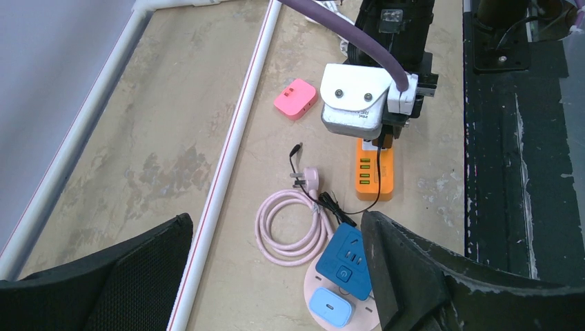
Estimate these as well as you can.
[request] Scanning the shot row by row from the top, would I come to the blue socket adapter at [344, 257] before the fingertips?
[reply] no
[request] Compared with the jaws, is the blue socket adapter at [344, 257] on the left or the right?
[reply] right
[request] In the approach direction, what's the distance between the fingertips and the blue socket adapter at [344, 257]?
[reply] ~5.2 cm
